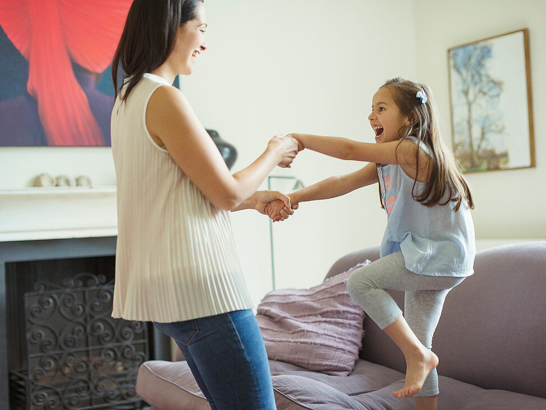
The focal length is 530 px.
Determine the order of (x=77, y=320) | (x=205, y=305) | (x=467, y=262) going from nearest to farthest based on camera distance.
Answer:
(x=205, y=305) → (x=467, y=262) → (x=77, y=320)

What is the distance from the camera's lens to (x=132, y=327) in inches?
132

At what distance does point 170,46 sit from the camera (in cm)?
110

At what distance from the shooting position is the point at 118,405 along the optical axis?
129 inches

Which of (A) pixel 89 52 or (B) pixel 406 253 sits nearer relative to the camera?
(B) pixel 406 253

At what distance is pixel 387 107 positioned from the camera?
1.55 metres

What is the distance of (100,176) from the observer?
10.8 feet

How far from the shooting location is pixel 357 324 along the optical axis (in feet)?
7.50

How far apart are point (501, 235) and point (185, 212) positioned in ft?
11.5

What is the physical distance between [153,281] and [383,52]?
387 centimetres

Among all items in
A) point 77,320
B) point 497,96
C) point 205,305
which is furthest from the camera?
point 497,96

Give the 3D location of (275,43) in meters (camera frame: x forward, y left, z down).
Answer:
(3.92, -0.02, -1.18)

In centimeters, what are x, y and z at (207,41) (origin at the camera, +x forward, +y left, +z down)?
(368, 45, -113)

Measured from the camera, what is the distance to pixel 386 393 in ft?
5.98

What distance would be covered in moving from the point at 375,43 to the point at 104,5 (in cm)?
216

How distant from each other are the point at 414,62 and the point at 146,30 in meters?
3.88

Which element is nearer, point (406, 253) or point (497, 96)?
point (406, 253)

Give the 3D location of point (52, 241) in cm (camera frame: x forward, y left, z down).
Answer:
(312, 128, 21)

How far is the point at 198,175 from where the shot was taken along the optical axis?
998 millimetres

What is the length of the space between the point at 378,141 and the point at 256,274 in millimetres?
2315

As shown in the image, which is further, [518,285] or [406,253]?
[518,285]

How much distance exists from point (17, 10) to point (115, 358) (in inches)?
83.3

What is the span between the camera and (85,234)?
125 inches
